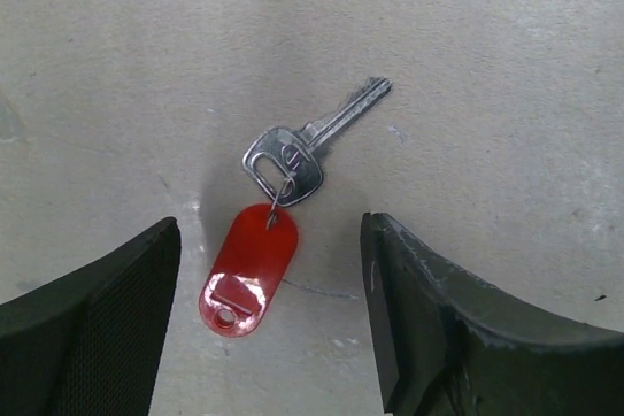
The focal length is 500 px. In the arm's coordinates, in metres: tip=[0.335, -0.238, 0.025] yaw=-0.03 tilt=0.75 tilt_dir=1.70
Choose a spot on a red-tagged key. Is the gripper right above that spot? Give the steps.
Red-tagged key: pixel (257, 249)
Going straight down, the gripper lands at: (285, 214)
Error right in the image ≈ -0.009 m
Error up in the image ≈ -0.011 m
Image right, in the arm's axes = (cos(yaw), sin(yaw)) = (cos(-0.03), sin(-0.03)) = (1.000, -0.030)
Image up, in the arm's axes = (-sin(yaw), cos(yaw)) = (0.030, 1.000)
Move = error right × image right + error up × image up = -0.009 × (1.000, -0.030) + (-0.011) × (0.030, 1.000) = (-0.009, -0.011) m
New position = tip + move = (0.335, -0.238) + (-0.009, -0.011) = (0.326, -0.249) m
Distance to move = √((-0.009)² + (-0.011)²) = 0.014 m
Lined up (within 0.02 m)? 0.014 < 0.02, so yes
